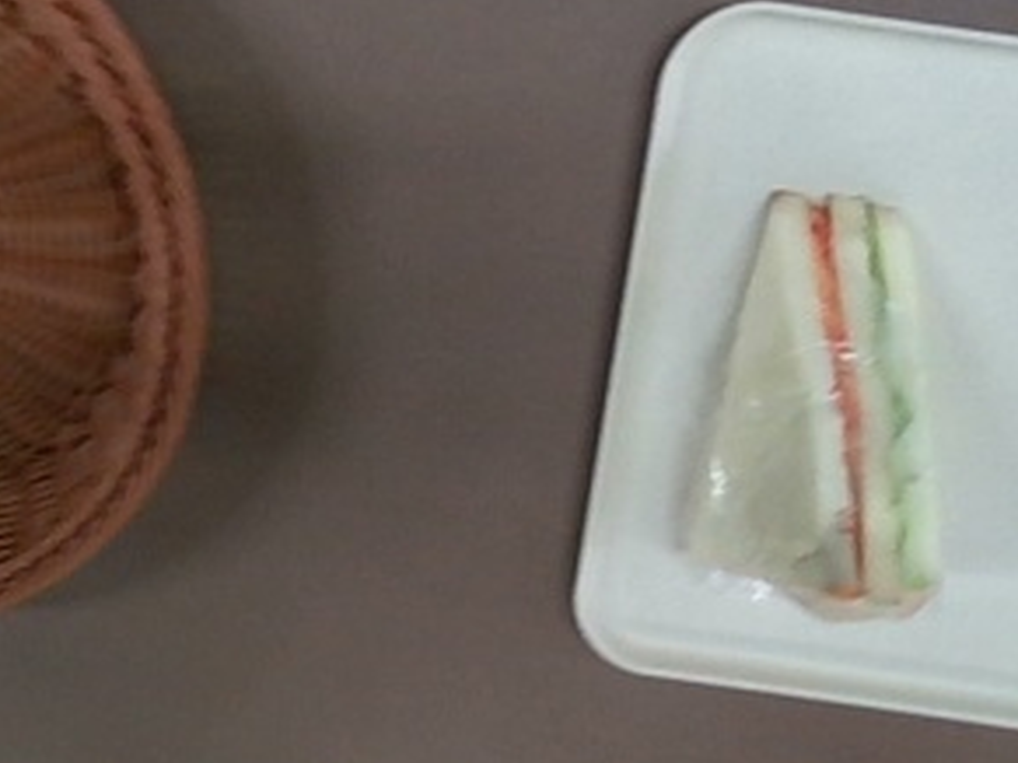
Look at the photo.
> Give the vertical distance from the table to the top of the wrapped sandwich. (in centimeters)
About 10.3cm.
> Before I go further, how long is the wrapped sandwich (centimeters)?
About 14.8cm.
